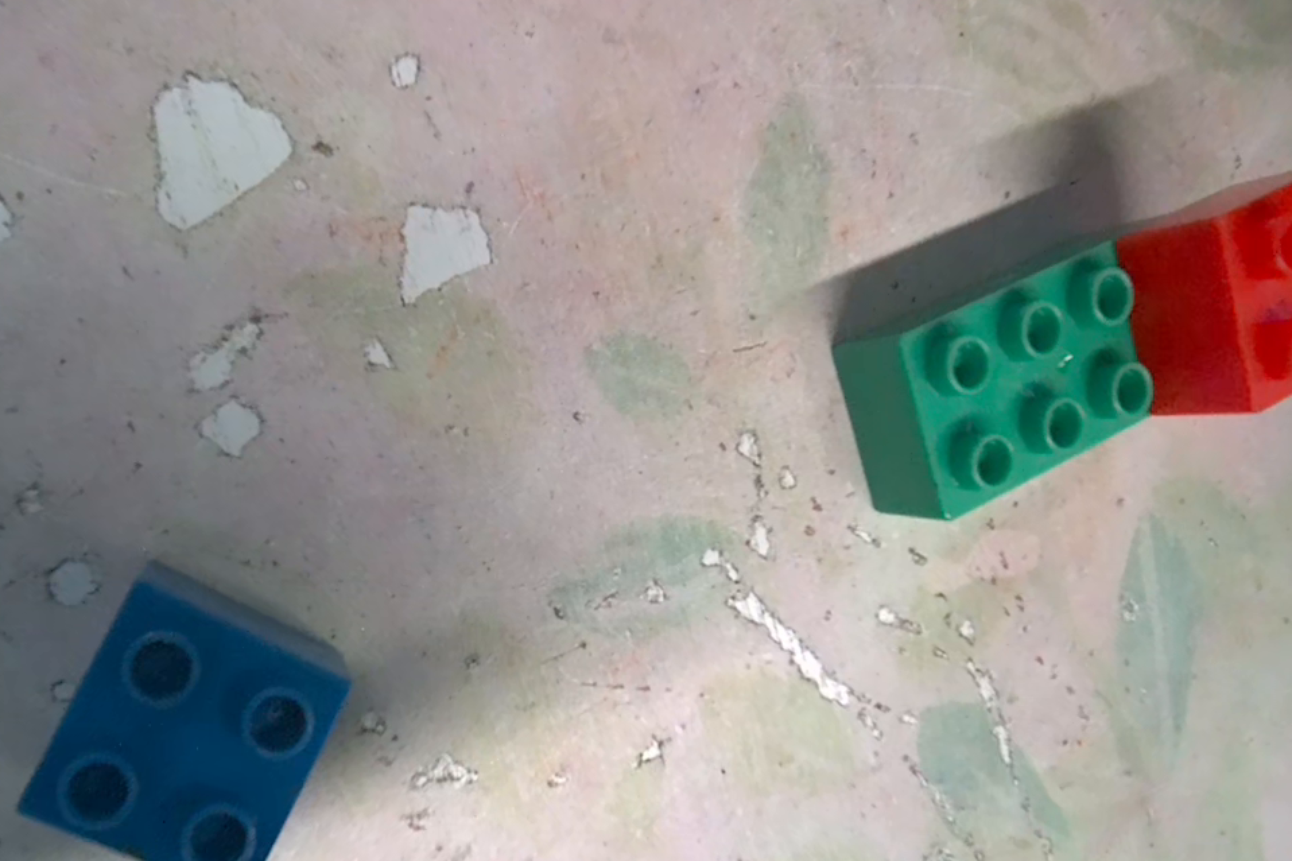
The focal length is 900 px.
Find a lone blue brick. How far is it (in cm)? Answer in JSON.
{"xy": [185, 736], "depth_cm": 11.8}
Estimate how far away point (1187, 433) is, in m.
0.195
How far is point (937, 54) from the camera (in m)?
0.166
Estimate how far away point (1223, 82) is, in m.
0.189
